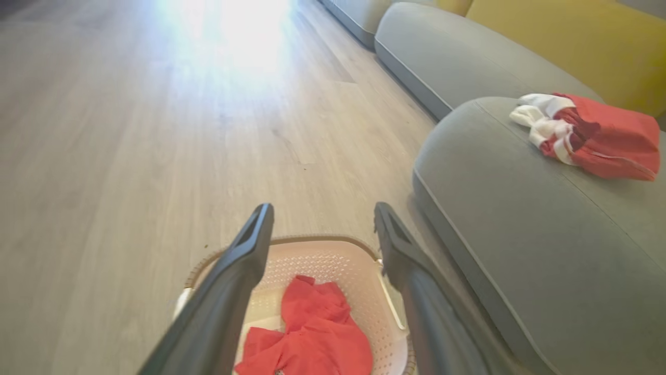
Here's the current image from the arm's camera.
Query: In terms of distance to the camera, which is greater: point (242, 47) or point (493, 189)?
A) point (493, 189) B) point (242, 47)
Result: B) point (242, 47)
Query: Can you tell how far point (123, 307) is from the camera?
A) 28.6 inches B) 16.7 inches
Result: B) 16.7 inches
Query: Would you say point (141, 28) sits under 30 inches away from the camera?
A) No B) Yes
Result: A) No
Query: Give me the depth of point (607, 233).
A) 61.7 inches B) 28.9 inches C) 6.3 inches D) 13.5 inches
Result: D) 13.5 inches
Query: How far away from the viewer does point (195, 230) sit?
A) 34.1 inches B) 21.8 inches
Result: B) 21.8 inches
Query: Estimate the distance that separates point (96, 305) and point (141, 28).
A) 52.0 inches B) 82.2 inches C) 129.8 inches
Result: A) 52.0 inches
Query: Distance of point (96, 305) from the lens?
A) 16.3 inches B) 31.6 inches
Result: A) 16.3 inches
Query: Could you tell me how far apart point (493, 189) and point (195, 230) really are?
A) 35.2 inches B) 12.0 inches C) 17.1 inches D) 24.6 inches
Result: D) 24.6 inches
